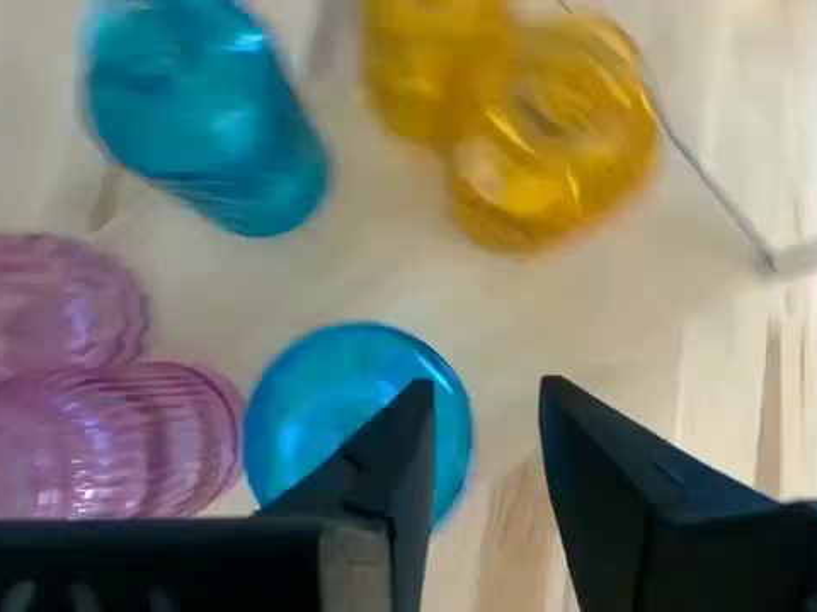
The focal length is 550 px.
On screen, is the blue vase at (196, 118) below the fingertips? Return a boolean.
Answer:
False.
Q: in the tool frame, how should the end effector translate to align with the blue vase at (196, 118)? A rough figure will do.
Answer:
Adjust 8 cm left and 5 cm up.
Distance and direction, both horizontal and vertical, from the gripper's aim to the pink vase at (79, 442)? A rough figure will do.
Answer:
11 cm left and 3 cm down to line up with the pink vase at (79, 442).
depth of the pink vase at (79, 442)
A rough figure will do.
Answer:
About 15 cm from the camera.
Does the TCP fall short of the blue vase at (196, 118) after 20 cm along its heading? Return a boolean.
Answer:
false
